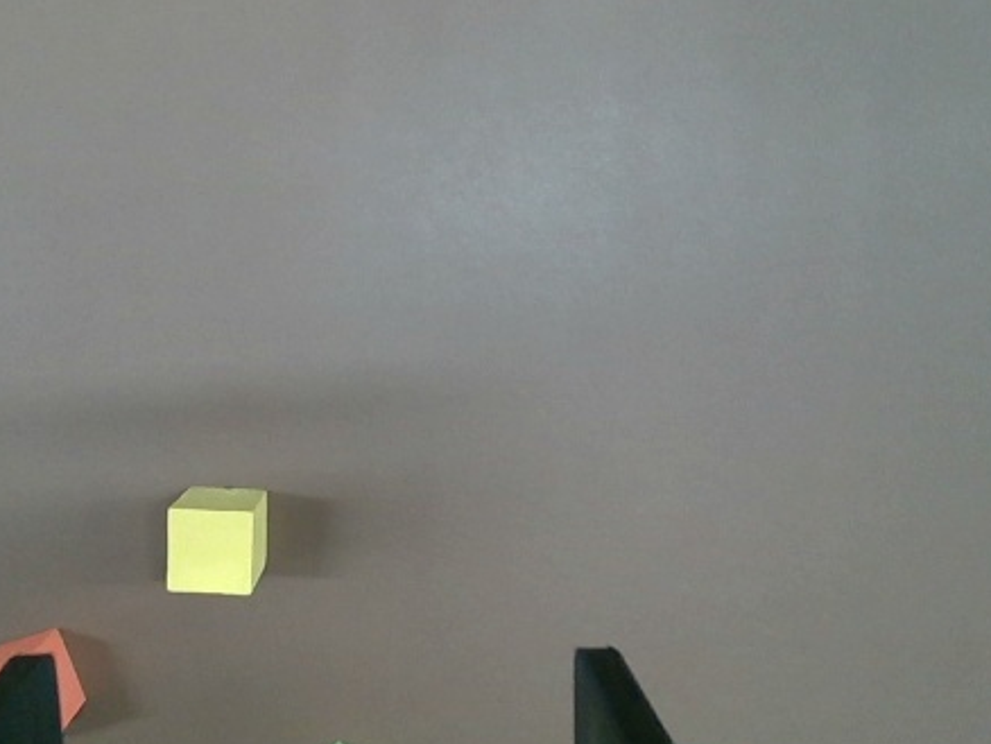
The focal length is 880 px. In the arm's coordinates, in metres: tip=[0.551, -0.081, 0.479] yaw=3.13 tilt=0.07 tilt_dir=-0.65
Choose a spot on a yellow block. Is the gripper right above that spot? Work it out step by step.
Yellow block: at (218, 521)
Going straight down, the gripper lands at: (393, 375)
Error right in the image ~ -0.119 m
Error up in the image ~ -0.092 m
Image right, in the arm's axes = (cos(yaw), sin(yaw)) = (cos(3.13), sin(3.13)) = (-1.000, 0.012)
Image up, in the arm's axes = (-sin(yaw), cos(yaw)) = (-0.012, -1.000)
Move = error right * image right + error up * image up = -0.119 * (-1.000, 0.012) + (-0.092) * (-0.012, -1.000) = (0.120, 0.091) m
New position = tip + move = (0.551, -0.081) + (0.120, 0.091) = (0.671, 0.010) m
Length of the move = sqrt(0.120**2 + 0.091**2) = 0.151 m
Lined up (within 0.02 m)? 0.151 >= 0.02, so no
